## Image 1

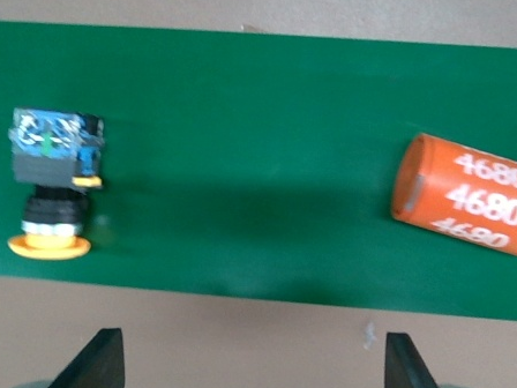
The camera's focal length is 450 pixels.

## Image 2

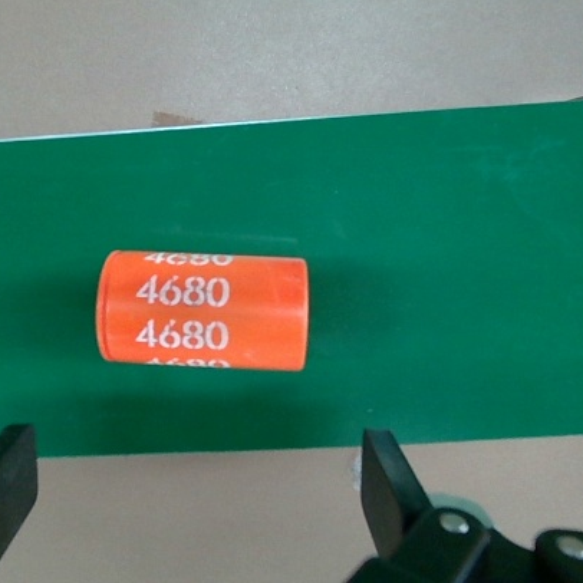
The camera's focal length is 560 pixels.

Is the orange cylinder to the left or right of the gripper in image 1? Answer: Right
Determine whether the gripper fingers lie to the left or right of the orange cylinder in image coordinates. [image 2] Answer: Right
